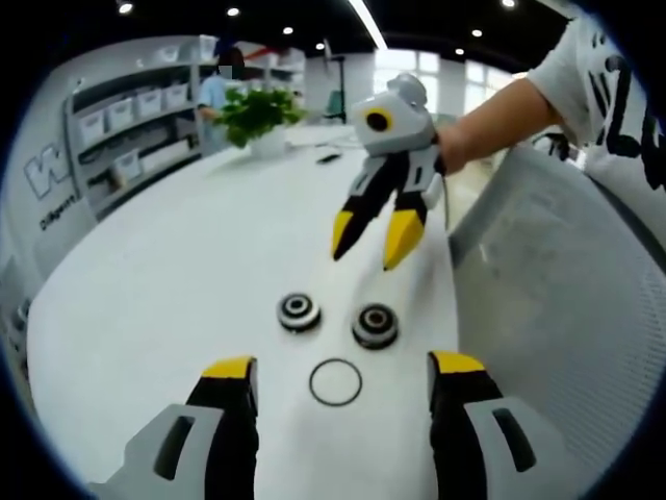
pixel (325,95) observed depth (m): 3.806
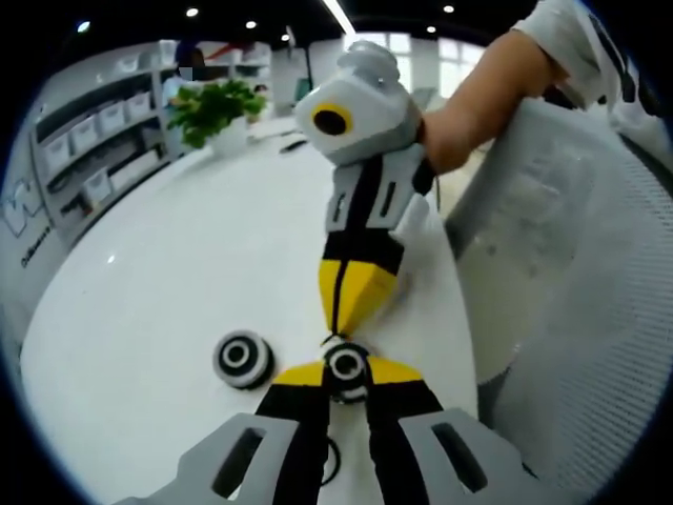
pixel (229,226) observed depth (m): 0.282
